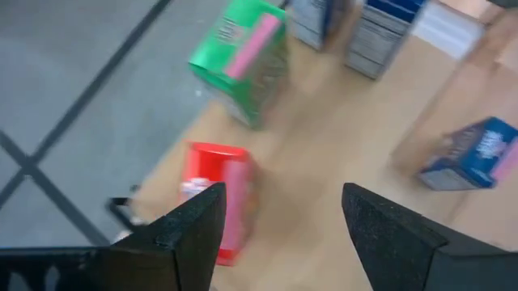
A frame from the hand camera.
the blue cereal box at column 472, row 162 forward distance from tips along the gripper's pointing direction (cm): 16.1
fingertip distance (the red box at column 218, row 162) (cm): 7.2
the green cereal box at column 238, row 61 vertical displacement from end effector boresight, wrist camera (cm; use signs: + is down): -5.0
sideways move to the blue cereal box at column 472, row 162 (cm; count right as positive): +21.6
sideways offset of the green cereal box at column 238, row 61 from fingertips (cm; use signs: + is right): -2.6
